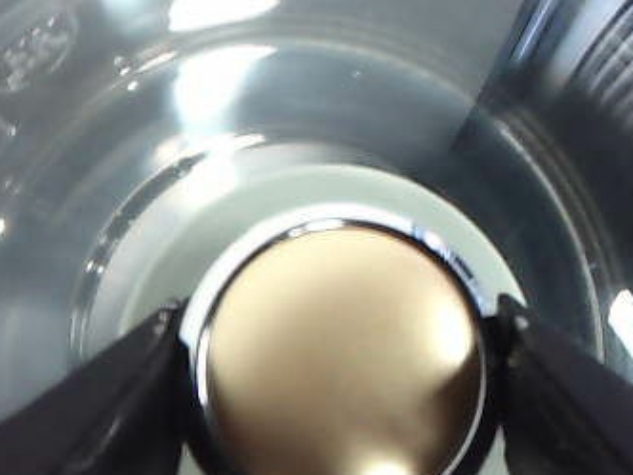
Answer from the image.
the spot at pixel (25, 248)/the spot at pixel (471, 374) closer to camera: the spot at pixel (471, 374)
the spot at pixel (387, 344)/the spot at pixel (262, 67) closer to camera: the spot at pixel (387, 344)
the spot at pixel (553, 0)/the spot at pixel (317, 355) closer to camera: the spot at pixel (317, 355)
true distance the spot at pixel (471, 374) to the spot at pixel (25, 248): 11 cm
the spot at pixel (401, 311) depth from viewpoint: 11 cm
